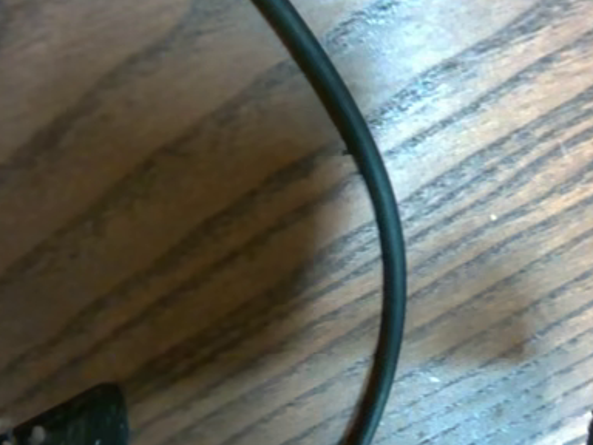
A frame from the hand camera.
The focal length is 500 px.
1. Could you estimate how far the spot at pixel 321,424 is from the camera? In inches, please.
About 4.1 inches.
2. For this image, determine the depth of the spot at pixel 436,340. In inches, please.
Depth: 4.0 inches.
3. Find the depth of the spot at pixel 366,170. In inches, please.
About 3.6 inches from the camera.
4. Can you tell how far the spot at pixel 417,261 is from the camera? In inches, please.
Roughly 3.8 inches from the viewpoint.
